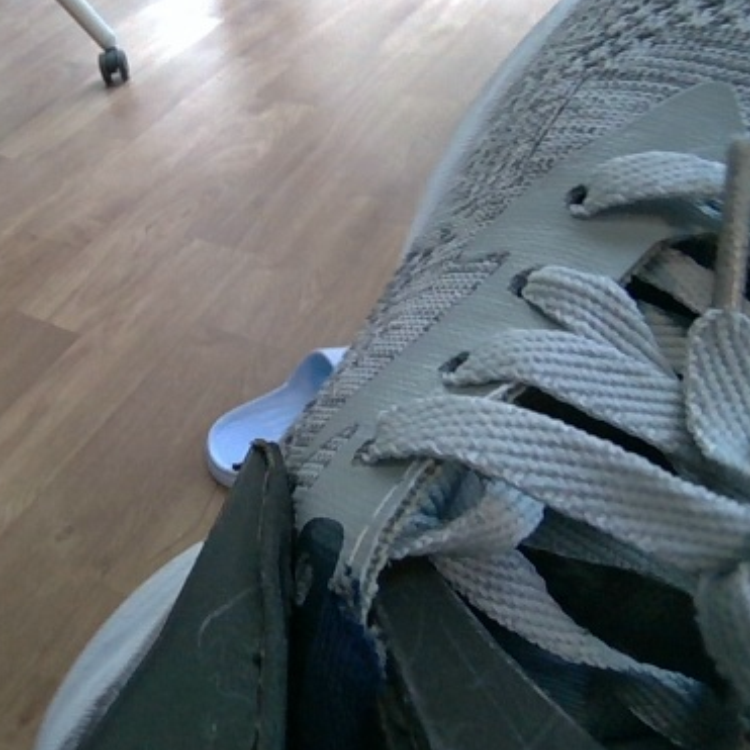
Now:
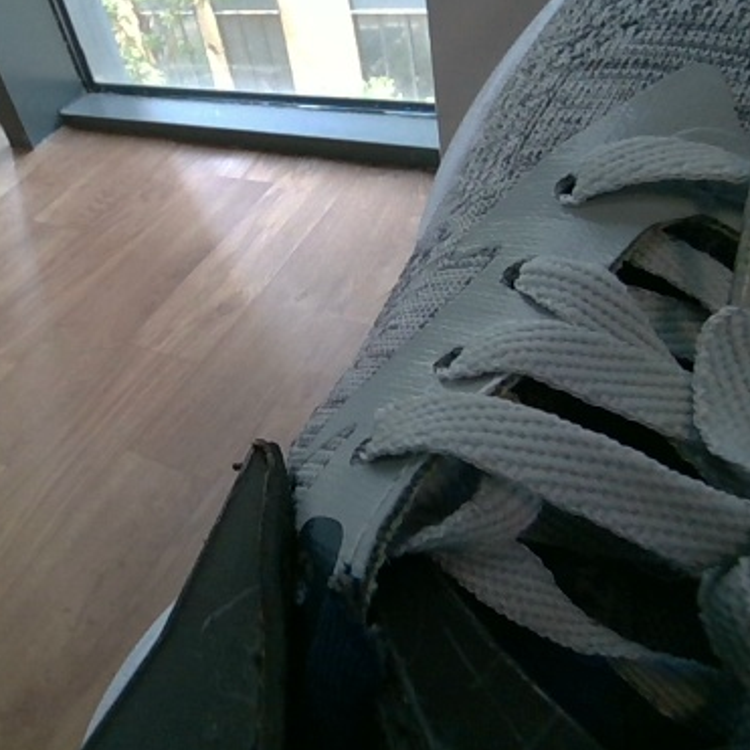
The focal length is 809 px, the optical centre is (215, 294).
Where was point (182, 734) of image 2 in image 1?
on the gripper
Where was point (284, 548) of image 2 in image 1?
on the gripper
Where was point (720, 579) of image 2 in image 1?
on the gripper
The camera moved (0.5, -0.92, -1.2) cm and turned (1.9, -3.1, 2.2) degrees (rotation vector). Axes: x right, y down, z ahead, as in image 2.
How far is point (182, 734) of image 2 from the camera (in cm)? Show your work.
Match in image 1: it moves with the camera, so can't triangulate
Depth ≈ 5.7 cm
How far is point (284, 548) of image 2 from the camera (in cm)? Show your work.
Match in image 1: it moves with the camera, so can't triangulate
Depth ≈ 7.6 cm
